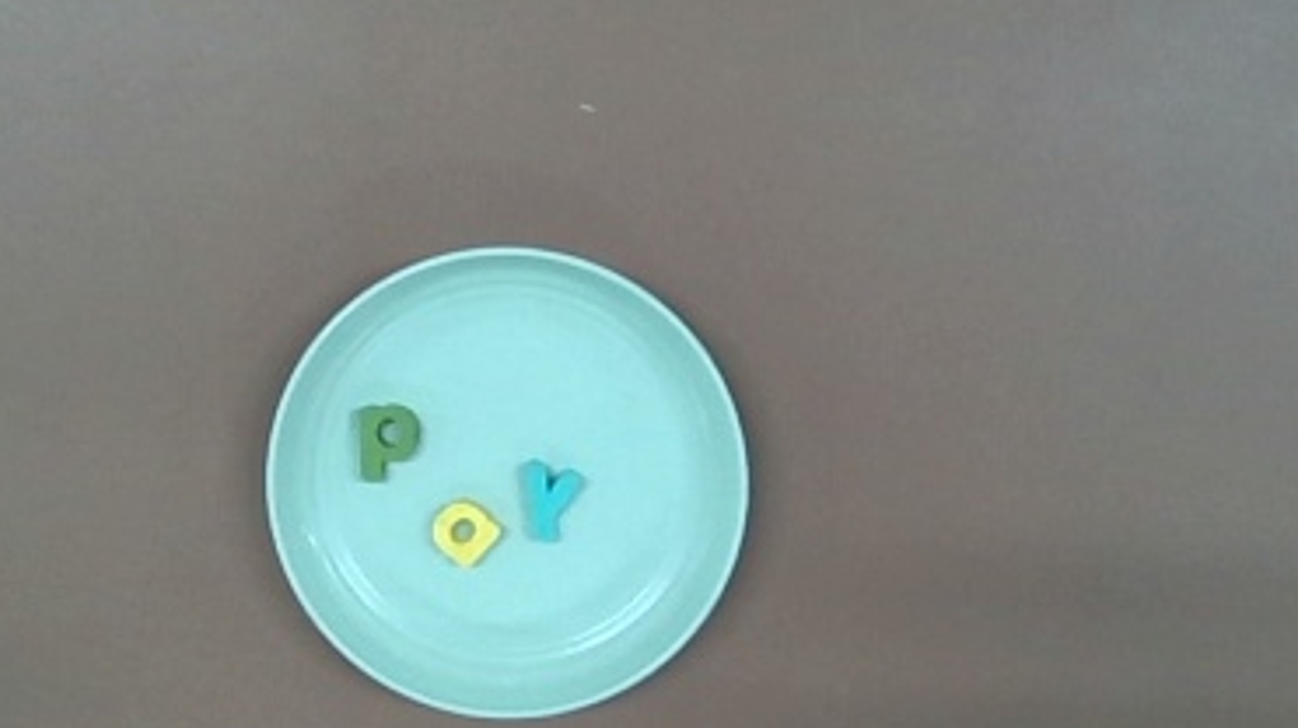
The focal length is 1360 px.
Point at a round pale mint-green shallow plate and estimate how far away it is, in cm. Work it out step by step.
Pixel: (523, 358)
Edges: (267, 483), (746, 483)
Size in the image = 746 - 267 = 479 px
Actual size ≈ 19.9 cm
Depth = focal length * actual size / size in the image = 1360 * 19.9 / 479 = 56.5 cm
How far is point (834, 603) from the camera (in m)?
0.591
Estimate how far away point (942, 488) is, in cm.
58.2
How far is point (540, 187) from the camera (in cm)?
56.2
